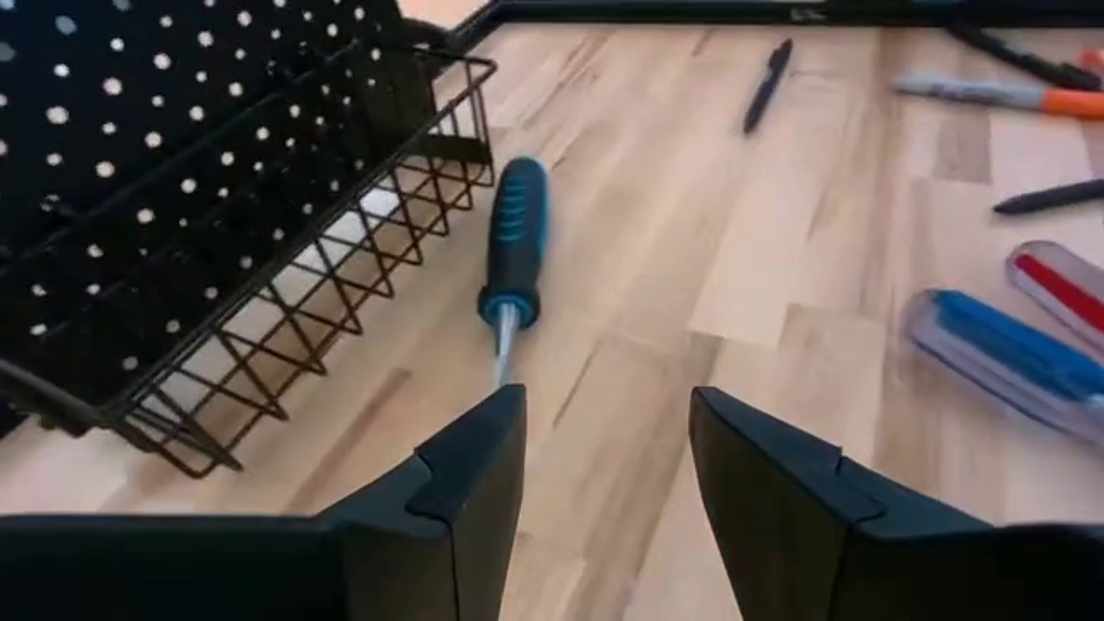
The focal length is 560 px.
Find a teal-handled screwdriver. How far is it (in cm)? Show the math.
Position in the image: (520, 216)
Opposite edges: (486, 269), (539, 274)
Apparent size = sqrt((539 - 486)^2 + (274 - 269)^2) = 53 px
Physical size ≈ 2.8 cm
Distance = focal length * physical size / apparent size = 560 * 2.8 / 53 = 29.6 cm
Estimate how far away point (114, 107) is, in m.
0.242
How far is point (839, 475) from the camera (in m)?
0.068
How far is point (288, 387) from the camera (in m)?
0.280
